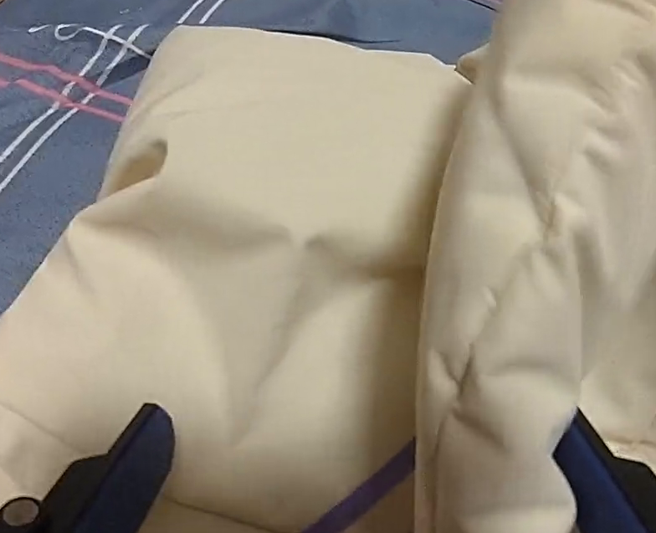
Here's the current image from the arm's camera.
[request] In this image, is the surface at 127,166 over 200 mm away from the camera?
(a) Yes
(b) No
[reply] (b)
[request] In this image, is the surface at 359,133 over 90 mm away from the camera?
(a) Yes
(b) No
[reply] (a)
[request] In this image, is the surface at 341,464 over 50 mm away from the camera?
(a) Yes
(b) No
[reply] (a)
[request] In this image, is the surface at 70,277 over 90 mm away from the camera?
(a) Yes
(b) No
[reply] (a)
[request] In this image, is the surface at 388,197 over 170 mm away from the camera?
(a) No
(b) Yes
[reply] (a)
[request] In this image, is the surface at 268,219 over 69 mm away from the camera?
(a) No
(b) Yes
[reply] (b)
